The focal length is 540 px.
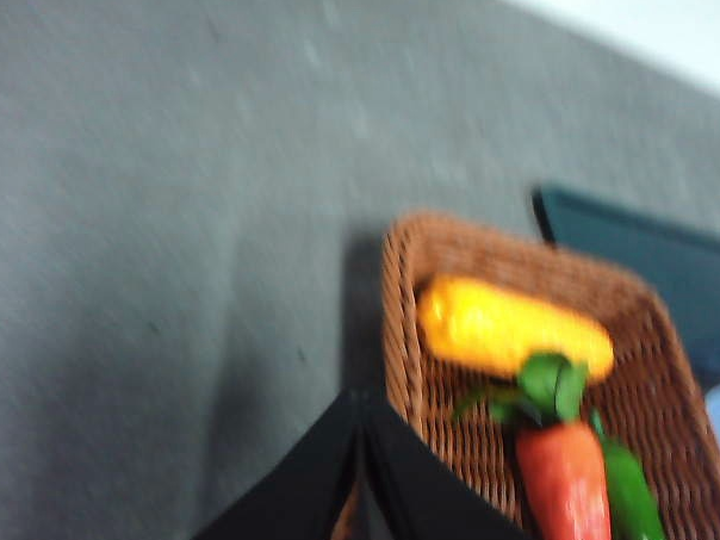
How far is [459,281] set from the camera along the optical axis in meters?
0.286

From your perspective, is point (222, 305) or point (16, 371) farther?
point (222, 305)

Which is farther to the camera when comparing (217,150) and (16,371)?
(217,150)

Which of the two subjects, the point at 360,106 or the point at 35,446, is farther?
the point at 360,106

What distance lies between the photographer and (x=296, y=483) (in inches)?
3.28

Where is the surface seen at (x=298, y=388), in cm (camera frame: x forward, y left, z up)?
(27.9, 3.2, -6.1)

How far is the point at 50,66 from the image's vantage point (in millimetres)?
324

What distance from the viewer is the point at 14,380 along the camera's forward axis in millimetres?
228

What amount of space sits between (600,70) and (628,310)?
0.453 metres

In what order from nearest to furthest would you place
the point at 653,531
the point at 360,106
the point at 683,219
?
1. the point at 653,531
2. the point at 360,106
3. the point at 683,219

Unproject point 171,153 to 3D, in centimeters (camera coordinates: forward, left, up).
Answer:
(32.7, 11.3, 7.0)

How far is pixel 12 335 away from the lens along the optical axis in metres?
0.238

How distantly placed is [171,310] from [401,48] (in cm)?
35.0

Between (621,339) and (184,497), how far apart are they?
0.892 feet

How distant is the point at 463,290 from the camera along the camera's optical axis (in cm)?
28.0

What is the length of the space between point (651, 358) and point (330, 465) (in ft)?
0.997

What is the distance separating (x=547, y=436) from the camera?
0.276 m

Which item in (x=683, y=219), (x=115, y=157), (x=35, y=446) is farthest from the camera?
(x=683, y=219)

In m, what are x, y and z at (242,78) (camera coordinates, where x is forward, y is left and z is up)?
(0.390, 0.084, 0.137)

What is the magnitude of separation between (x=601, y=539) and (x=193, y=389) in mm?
206

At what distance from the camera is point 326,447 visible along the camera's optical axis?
9.6 cm

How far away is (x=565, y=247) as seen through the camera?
43.3 cm

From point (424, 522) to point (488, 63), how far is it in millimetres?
561
